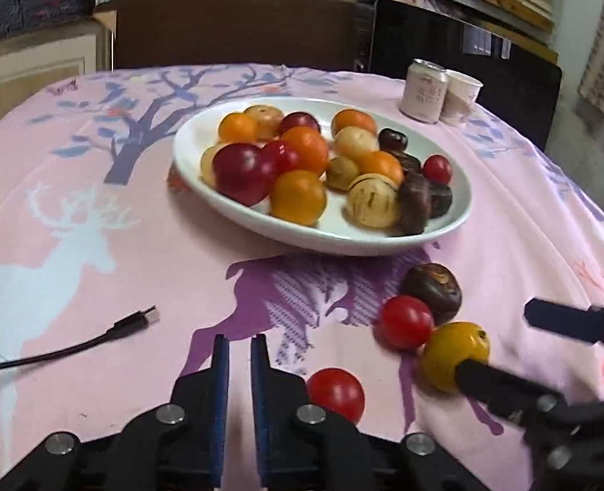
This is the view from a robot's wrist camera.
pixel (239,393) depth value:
155 millimetres
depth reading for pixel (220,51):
1023 millimetres
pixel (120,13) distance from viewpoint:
860 millimetres
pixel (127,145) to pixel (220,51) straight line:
892 millimetres
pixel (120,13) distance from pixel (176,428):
1252 millimetres
